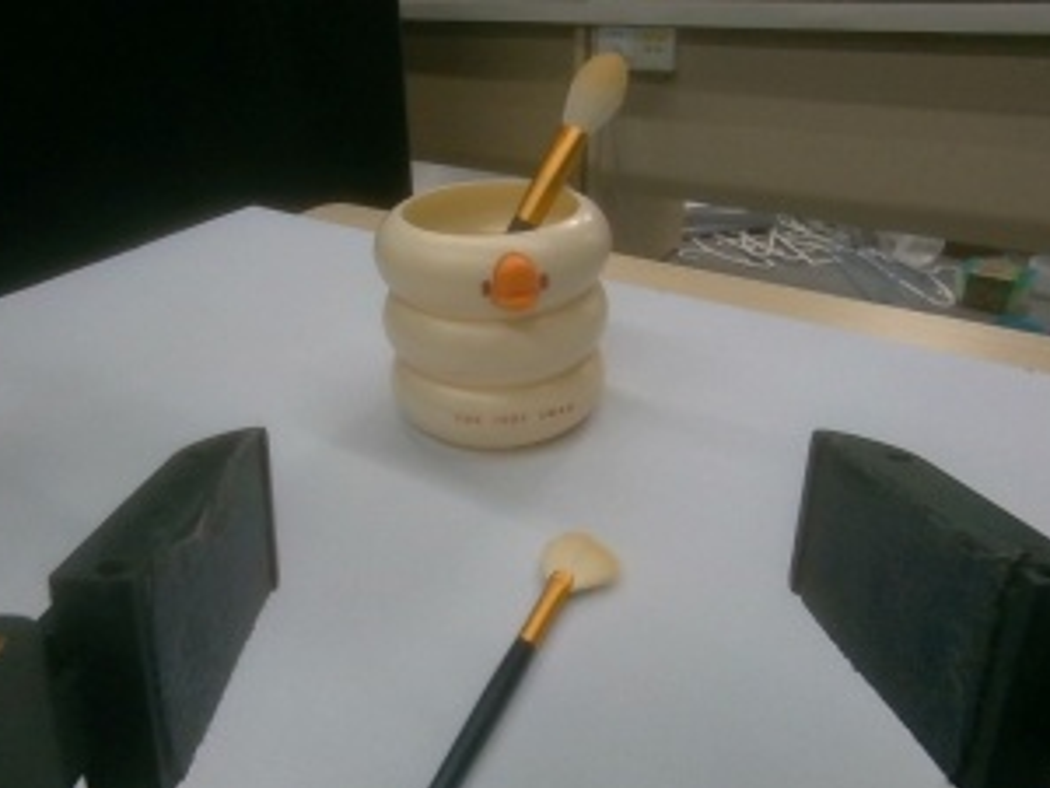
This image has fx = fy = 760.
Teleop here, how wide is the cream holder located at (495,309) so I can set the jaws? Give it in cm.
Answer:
9.4
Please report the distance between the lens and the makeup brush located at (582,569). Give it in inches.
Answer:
10.6
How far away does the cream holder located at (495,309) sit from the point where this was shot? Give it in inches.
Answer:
11.9
